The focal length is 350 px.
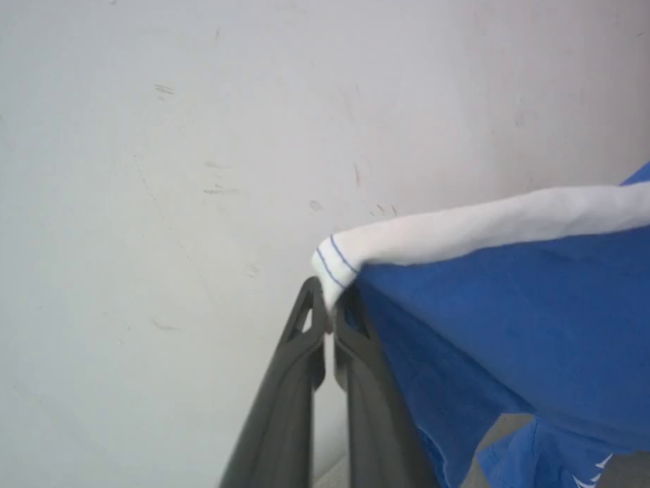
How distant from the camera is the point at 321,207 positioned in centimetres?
35.0

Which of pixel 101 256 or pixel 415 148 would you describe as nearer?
pixel 101 256

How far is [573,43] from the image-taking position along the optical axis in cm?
44.2

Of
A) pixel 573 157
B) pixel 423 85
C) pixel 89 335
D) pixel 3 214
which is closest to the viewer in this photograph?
pixel 3 214

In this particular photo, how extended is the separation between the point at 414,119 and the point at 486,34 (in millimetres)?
138

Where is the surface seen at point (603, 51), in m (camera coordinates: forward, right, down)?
(0.474, 0.414, -0.287)

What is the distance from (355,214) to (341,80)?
0.134 metres

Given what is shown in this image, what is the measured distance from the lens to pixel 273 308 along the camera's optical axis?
0.363 metres

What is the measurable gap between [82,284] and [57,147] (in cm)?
10.6

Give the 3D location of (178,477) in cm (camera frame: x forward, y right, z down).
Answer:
(38.2, -15.9, 25.3)

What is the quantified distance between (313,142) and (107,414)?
0.314 m

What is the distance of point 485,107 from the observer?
1.334 feet

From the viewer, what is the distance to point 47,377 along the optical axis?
11.44 inches

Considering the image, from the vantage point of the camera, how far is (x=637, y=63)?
0.518 metres

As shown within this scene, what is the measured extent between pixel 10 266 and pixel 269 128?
22.1 centimetres

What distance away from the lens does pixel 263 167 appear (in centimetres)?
31.3

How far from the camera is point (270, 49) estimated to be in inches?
11.35

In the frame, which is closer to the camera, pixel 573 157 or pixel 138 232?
pixel 138 232

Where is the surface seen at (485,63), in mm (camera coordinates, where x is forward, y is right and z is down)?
(388, 188, -211)

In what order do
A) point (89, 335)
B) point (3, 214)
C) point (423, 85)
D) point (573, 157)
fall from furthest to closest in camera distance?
point (573, 157) > point (423, 85) > point (89, 335) > point (3, 214)

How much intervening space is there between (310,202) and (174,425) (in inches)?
10.39

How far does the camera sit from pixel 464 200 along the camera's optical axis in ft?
1.435
